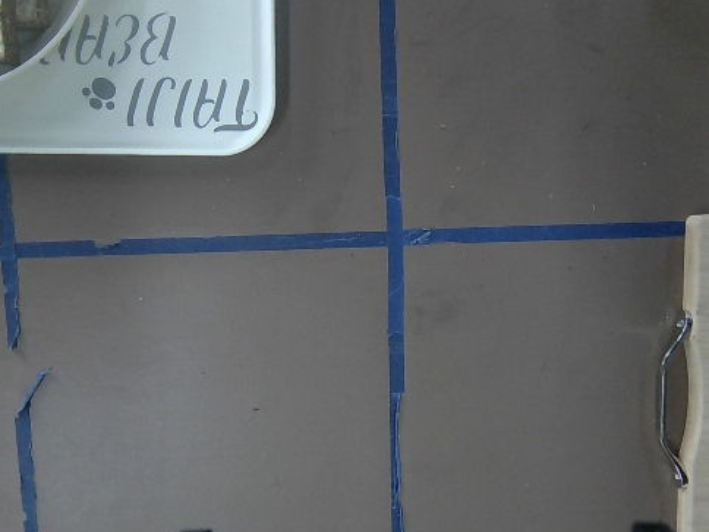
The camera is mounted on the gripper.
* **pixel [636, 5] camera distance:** 42.1 centimetres
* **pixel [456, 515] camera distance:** 44.7 centimetres
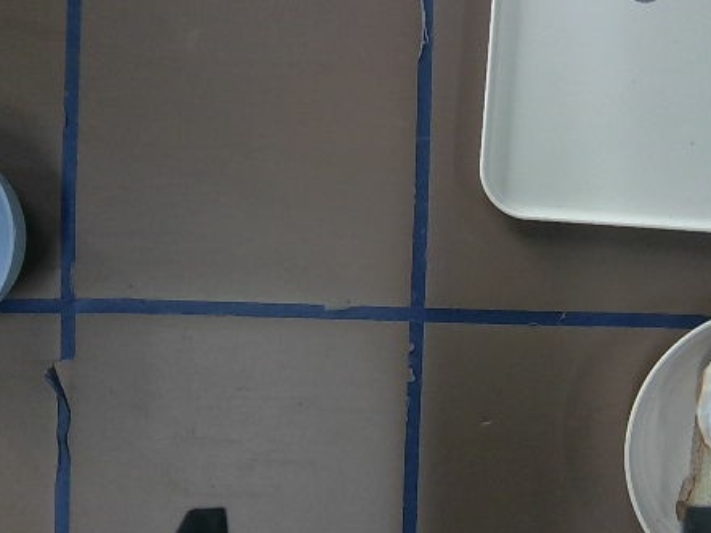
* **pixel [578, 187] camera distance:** 50.1 centimetres
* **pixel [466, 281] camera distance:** 50.9 centimetres
